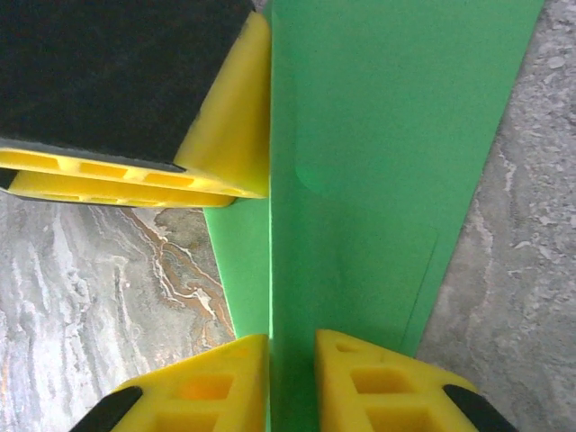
The actual distance between the spot at pixel (246, 169) and the spot at pixel (504, 185) is close to 7.0 cm.
The z-distance from the camera to the spot at pixel (495, 319) is 8.6 cm.
By my estimate, the spot at pixel (463, 330) is 8.8 cm from the camera.
Along the camera's viewing axis, the spot at pixel (246, 169) is 8.0 cm out.
Checking the spot at pixel (425, 111) against the spot at pixel (103, 148), the one with less depth is the spot at pixel (103, 148).
The range from the camera to the spot at pixel (504, 185) is 9.4 cm.
The real-world distance between the spot at pixel (495, 319) and the spot at pixel (103, 148) is approximately 9.3 cm.
